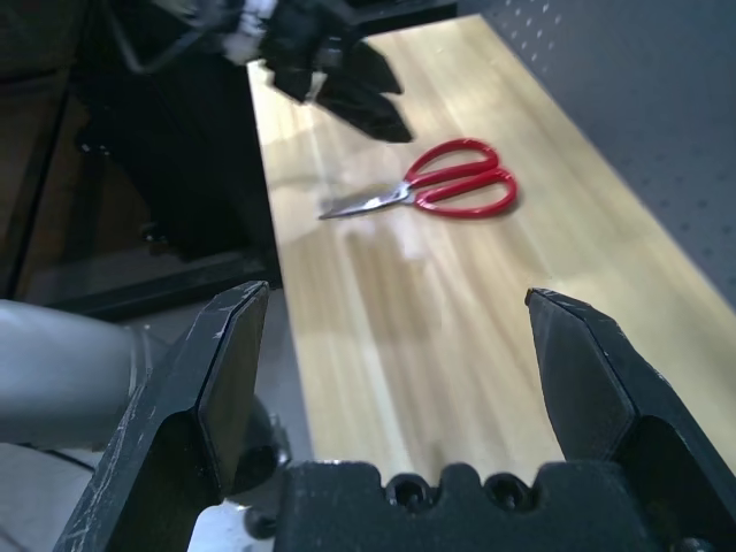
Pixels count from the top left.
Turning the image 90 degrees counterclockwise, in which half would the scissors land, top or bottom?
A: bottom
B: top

B

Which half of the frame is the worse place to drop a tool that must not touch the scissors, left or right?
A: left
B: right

B

